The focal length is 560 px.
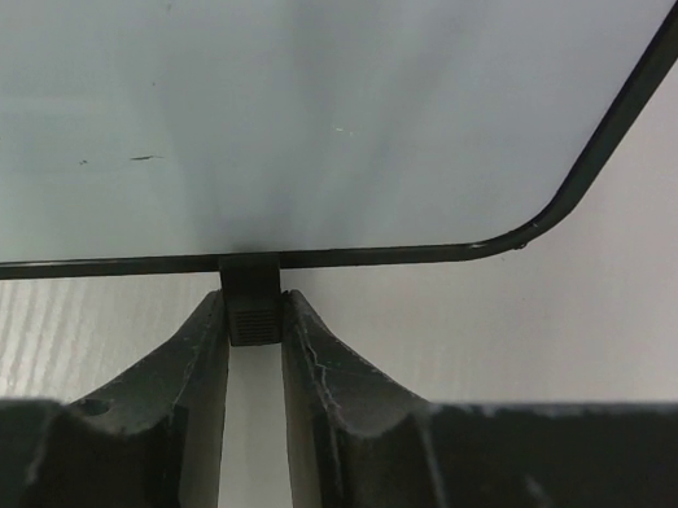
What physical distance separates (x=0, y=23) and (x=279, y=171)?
53mm

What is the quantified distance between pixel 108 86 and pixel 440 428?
0.077 meters

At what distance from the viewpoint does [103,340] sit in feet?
0.476

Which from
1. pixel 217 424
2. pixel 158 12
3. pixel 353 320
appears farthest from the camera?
pixel 353 320

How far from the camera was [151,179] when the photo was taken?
104mm

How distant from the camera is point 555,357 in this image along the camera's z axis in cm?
17.2

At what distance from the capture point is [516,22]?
0.087 m

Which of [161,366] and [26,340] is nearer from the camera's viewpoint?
[161,366]

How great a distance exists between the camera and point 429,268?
0.165 metres

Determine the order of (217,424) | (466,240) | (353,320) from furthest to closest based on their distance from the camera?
(353,320)
(466,240)
(217,424)

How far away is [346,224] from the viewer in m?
0.122

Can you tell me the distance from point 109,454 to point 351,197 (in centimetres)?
8.0

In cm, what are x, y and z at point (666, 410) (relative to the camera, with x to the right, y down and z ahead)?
(2.0, 1.0, 3.8)

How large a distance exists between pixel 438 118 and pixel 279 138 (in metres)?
0.028

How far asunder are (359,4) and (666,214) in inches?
5.49

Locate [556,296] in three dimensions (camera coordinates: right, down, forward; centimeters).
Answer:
(6.2, 1.2, 17.3)

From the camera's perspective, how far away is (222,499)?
0.493 feet

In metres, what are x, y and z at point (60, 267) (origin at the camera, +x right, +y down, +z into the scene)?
(-0.065, 0.003, 0.124)

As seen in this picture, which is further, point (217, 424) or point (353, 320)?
point (353, 320)

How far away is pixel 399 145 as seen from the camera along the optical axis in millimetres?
105

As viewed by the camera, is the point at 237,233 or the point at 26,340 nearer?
the point at 237,233

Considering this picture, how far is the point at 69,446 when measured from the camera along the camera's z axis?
0.122 ft
